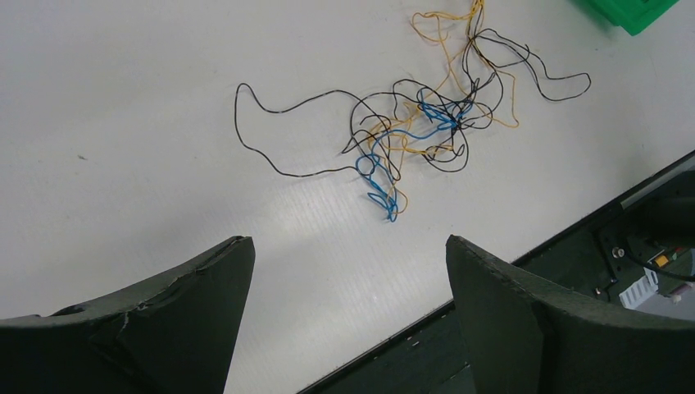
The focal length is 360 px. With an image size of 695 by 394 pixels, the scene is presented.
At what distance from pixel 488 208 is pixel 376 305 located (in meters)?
0.169

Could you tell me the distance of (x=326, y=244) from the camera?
0.354 m

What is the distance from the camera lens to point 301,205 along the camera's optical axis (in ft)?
1.147

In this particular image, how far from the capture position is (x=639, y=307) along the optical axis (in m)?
0.449

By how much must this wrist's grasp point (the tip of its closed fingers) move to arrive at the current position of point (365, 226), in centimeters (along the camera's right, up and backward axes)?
(1.4, -0.7, -21.6)

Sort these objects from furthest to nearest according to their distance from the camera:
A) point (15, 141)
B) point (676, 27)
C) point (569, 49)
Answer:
point (676, 27)
point (569, 49)
point (15, 141)

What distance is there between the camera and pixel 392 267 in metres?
0.370

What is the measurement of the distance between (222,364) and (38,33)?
357 millimetres

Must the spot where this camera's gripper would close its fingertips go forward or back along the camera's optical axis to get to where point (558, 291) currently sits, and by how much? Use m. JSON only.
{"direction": "back", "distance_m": 0.062}

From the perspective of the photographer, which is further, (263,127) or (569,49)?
(569,49)

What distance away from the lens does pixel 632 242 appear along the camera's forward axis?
1.452ft

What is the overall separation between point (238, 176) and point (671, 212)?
503mm

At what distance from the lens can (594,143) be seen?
17.68 inches

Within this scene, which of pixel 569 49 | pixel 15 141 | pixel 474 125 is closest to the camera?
pixel 15 141

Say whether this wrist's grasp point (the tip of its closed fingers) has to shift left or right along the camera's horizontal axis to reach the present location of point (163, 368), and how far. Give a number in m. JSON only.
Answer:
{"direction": "left", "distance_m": 0.042}

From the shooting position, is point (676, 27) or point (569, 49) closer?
point (569, 49)

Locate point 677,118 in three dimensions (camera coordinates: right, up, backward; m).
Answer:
(0.455, 0.115, -0.490)

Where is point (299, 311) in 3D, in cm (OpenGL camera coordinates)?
(-5.2, -10.7, -34.5)

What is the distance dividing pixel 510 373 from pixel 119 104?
0.358 m

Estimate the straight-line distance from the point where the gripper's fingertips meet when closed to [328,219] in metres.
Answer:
0.208

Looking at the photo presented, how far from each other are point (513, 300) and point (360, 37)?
1.151ft

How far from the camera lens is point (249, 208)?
0.337 m

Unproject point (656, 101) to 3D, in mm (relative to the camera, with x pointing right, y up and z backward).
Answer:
(419, 137, -482)

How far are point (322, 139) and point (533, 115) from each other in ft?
0.855

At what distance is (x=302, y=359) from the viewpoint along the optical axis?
1.130 feet

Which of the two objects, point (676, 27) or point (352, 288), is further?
point (676, 27)

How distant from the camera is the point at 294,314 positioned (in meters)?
0.344
